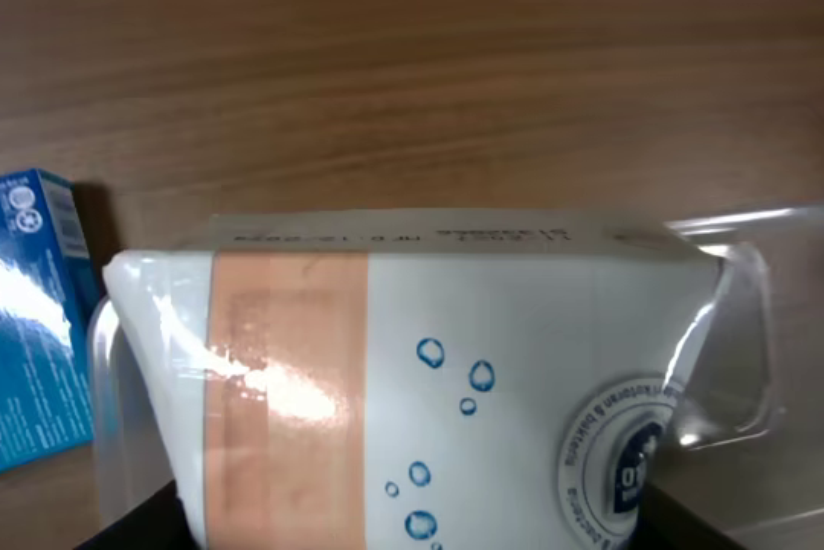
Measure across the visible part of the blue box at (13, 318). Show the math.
Real size ≈ 11.4 cm
Edges: (13, 174), (13, 465)
Size in pixels = 465 - 174 = 291 px
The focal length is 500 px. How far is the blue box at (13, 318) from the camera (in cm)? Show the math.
Distance from the camera = focal length · real size / size in pixels = 500 · 11.4 / 291 = 19.6 cm
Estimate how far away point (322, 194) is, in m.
0.24
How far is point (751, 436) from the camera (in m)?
0.27
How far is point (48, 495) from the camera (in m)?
0.22
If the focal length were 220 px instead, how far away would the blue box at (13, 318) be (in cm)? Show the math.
Distance from the camera = focal length · real size / size in pixels = 220 · 11.4 / 291 = 8.6 cm
